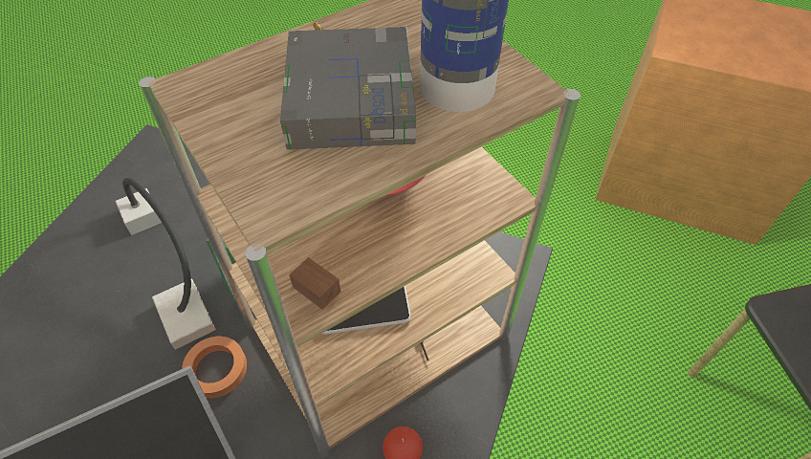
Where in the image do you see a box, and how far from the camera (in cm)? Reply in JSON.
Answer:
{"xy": [348, 89], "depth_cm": 62.5}

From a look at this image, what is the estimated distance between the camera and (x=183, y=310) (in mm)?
1156

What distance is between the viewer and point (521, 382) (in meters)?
2.002

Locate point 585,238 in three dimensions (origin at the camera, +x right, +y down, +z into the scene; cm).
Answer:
(71.9, 3.6, 236.7)

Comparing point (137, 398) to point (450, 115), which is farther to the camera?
point (137, 398)

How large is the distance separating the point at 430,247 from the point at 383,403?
40.4 cm

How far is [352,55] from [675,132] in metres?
1.764

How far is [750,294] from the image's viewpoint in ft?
7.256

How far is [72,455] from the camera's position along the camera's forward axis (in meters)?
0.896

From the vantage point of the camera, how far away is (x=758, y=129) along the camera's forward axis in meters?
1.969

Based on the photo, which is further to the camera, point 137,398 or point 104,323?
point 104,323

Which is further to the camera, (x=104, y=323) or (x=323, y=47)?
(x=104, y=323)

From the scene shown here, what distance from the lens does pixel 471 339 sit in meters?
1.143

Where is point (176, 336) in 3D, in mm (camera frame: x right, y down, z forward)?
(-435, 202, 1127)

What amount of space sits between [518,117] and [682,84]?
1548mm

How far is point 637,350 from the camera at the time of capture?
2.073 meters

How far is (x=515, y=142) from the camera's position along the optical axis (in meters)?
2.699

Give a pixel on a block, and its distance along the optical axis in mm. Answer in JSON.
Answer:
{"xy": [315, 283], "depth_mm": 725}

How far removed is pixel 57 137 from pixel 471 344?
7.942 ft
